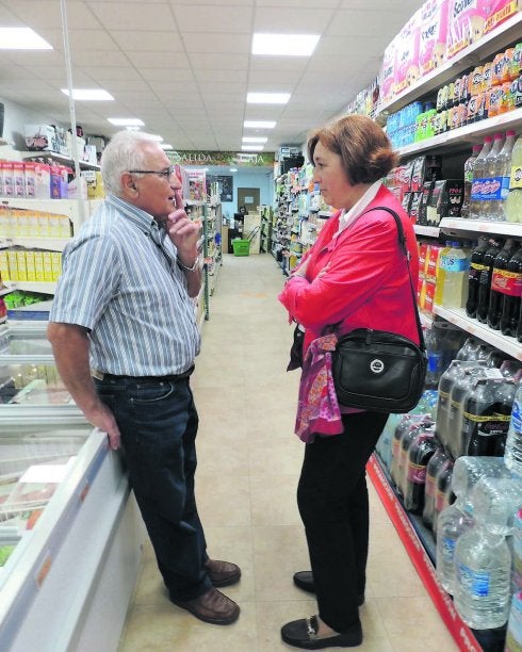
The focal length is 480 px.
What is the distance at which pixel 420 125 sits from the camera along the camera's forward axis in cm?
284

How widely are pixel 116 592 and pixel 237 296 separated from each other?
7.82 m

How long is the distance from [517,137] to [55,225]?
3438 millimetres

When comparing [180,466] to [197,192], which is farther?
[197,192]

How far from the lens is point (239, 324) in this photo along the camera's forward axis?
7242mm

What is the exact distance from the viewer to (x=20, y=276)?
4.07m

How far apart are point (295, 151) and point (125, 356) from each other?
45.0ft

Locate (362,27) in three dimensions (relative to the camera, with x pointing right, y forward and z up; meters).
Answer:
(1.19, 5.59, 3.49)

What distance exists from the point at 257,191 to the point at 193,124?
12.8 m

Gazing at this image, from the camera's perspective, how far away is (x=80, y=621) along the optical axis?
133cm

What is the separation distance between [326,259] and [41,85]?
8.99 m

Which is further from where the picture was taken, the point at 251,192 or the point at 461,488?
the point at 251,192

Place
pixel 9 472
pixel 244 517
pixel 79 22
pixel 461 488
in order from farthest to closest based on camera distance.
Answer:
pixel 79 22 > pixel 244 517 > pixel 461 488 > pixel 9 472

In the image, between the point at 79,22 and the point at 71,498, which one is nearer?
the point at 71,498

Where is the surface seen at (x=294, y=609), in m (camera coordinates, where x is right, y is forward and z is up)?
(0.15, 2.12, -1.26)

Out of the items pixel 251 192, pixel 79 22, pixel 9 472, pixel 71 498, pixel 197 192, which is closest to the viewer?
pixel 71 498

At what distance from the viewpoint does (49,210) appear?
13.0 ft

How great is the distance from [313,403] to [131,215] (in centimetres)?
89

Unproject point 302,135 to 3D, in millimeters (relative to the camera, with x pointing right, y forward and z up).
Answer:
(1221, 14234, 5659)

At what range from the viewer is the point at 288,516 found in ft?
9.03

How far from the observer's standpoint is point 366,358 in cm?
154

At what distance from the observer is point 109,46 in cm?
634

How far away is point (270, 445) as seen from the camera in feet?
11.7
